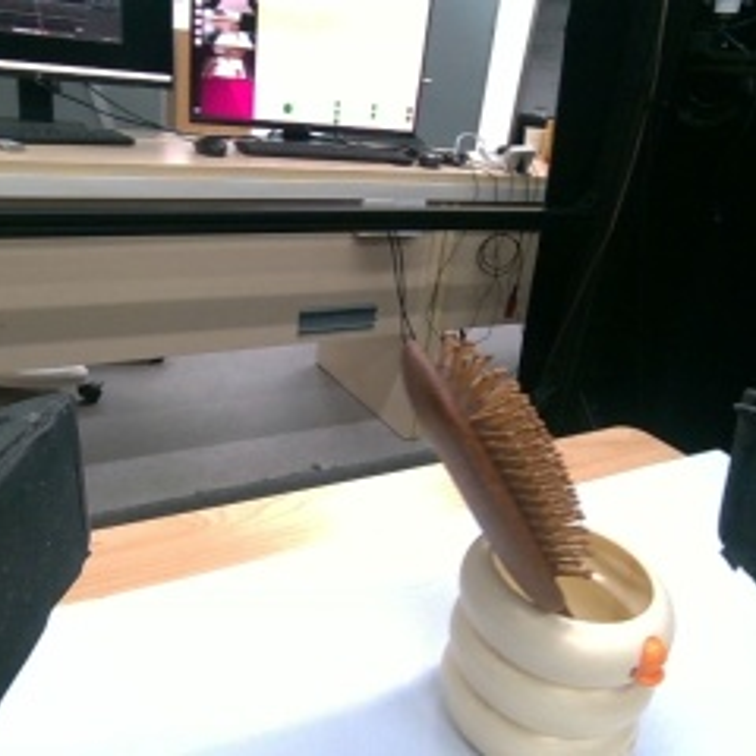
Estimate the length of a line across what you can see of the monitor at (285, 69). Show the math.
True size: about 61.5 cm
Endpoints: (190, 69), (423, 69)
Size in pixels = 423 - 190 = 233 px
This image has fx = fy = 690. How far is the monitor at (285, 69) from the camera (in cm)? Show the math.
Distance = focal length * true size / size in pixels = 690 * 61.5 / 233 = 182.1 cm
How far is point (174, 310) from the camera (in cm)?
150.1
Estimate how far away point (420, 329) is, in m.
1.810
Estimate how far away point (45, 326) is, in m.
1.395
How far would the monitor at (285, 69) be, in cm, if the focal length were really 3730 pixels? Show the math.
Distance = focal length * true size / size in pixels = 3730 * 61.5 / 233 = 984.5 cm
